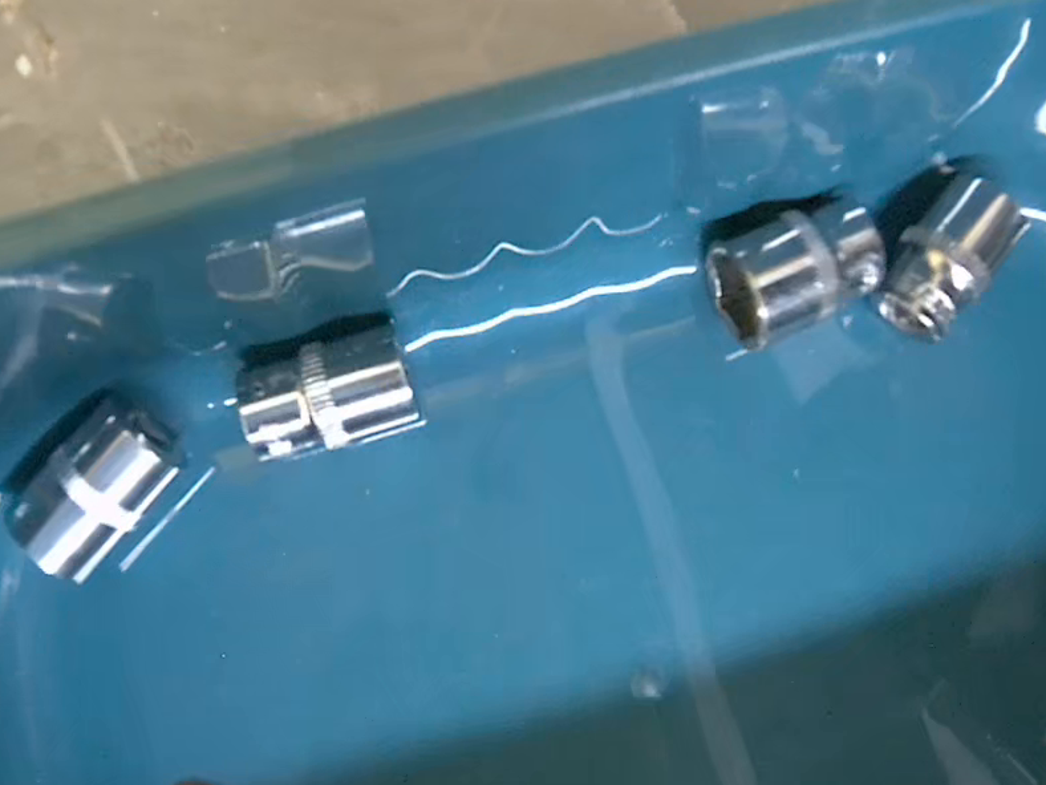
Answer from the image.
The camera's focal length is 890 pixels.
The shiny socket at pixel [809, 262]: how long?
=> 3.1 cm
More than 0.87 cm wide: is that true of the shiny socket at pixel [809, 262]? (Y/N)
=> Y
From where this photo was taken, how far away is the shiny socket at pixel [809, 262]?
=> 15.9 cm
